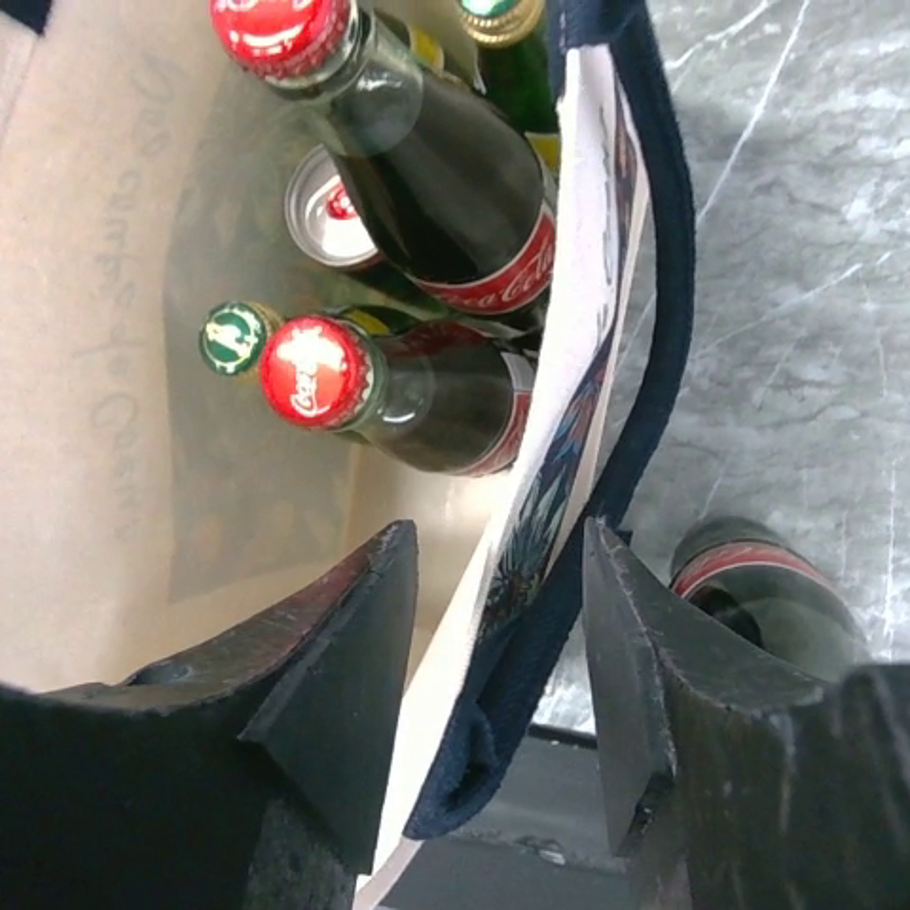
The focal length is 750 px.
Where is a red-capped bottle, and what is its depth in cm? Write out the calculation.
Pixel: (452, 190)
Edge pixels: (345, 186), (469, 91)
Size in the image = √((469 − 345)² + (186 − 91)²) = 156 px
Real size ≈ 4.2 cm
Distance = focal length × real size ÷ size in the image = 750 × 4.2 ÷ 156 = 20.2 cm
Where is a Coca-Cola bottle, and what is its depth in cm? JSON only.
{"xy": [438, 393], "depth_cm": 22.6}
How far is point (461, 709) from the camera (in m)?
0.165
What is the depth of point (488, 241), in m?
0.229
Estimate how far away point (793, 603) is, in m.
0.200
